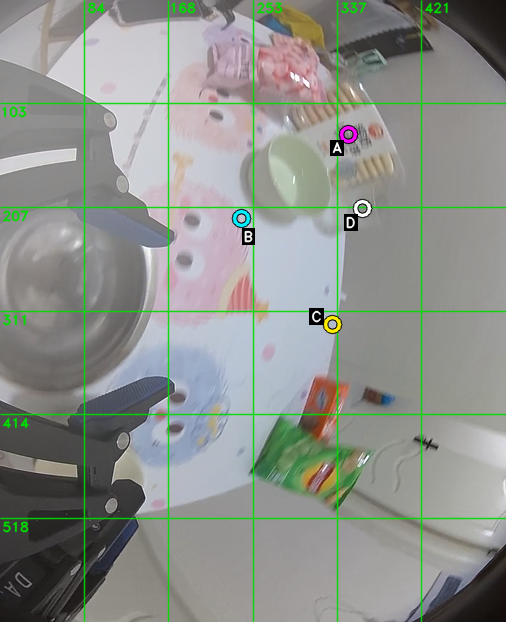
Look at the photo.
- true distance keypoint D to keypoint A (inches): 4.9
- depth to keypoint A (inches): 10.0
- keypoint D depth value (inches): 10.8
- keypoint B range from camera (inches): 11.0
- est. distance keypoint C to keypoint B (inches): 10.1
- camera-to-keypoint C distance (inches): 16.3
